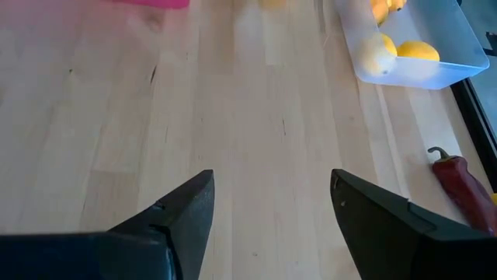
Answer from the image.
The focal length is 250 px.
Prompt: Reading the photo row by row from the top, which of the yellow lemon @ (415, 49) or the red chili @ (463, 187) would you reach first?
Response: the yellow lemon

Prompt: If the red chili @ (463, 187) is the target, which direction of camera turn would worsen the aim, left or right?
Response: left

